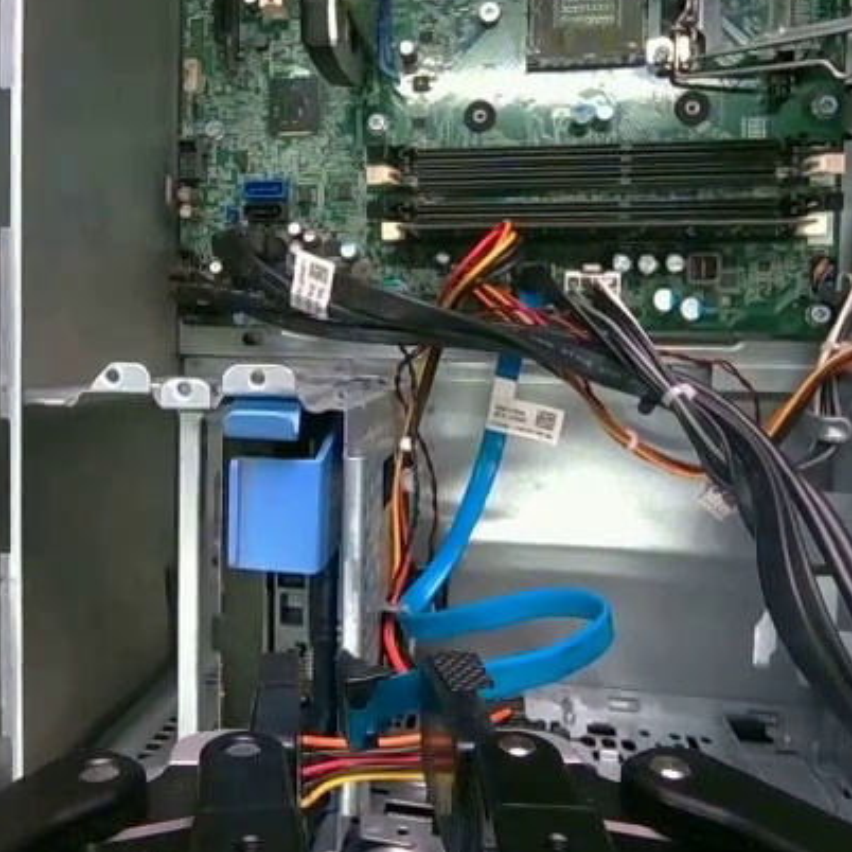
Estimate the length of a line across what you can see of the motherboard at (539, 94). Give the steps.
True size ≈ 24.3 cm
Endpoints: (183, 94), (846, 94)
Apparent size = 846 - 183 = 663 px
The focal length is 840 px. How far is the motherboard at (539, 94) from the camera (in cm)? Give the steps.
Distance from the camera = focal length × true size / apparent size = 840 × 24.3 / 663 = 30.8 cm
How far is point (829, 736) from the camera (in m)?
0.295
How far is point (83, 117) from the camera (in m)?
0.241
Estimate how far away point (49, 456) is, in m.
0.247
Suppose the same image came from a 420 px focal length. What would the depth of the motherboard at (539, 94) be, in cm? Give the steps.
Distance from the camera = focal length × true size / apparent size = 420 × 24.3 / 663 = 15.4 cm
